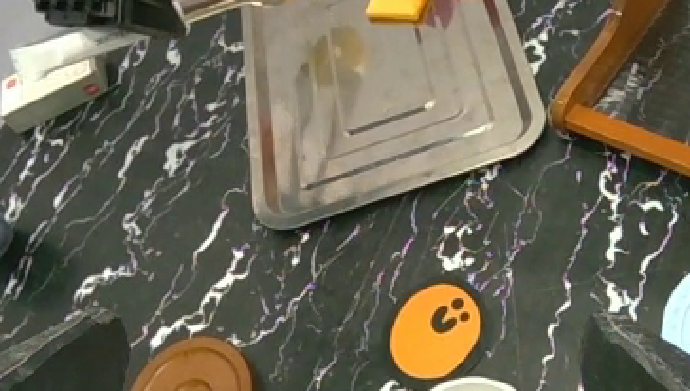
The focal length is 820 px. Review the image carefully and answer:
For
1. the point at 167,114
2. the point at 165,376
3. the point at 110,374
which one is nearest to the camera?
the point at 110,374

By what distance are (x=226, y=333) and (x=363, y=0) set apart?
363 millimetres

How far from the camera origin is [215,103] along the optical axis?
2.707 feet

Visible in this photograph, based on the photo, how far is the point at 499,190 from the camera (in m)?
0.645

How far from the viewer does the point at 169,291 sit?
0.716m

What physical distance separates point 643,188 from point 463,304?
0.159 meters

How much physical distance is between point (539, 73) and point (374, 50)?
0.166m

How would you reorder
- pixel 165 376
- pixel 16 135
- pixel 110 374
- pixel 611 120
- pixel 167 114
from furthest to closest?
1. pixel 16 135
2. pixel 167 114
3. pixel 165 376
4. pixel 611 120
5. pixel 110 374

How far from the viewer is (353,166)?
2.345 feet

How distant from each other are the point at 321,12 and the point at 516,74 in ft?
0.784

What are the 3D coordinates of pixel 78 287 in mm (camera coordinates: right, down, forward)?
(-241, 84, 758)

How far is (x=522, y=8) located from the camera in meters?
0.745

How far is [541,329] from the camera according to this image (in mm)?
569

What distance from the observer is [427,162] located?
68.7 cm

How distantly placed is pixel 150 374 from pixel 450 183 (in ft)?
0.937

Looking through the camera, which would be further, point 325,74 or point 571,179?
point 325,74

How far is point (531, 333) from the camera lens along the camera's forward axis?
0.571m

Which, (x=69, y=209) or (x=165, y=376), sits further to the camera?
(x=69, y=209)

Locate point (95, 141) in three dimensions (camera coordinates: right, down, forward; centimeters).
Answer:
(-25.4, -5.5, 86.1)

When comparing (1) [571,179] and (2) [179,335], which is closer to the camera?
(1) [571,179]

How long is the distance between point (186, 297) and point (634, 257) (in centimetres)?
36.7

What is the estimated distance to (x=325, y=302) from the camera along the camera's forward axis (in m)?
0.649

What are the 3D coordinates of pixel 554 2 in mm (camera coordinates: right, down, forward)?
(189, -172, 735)
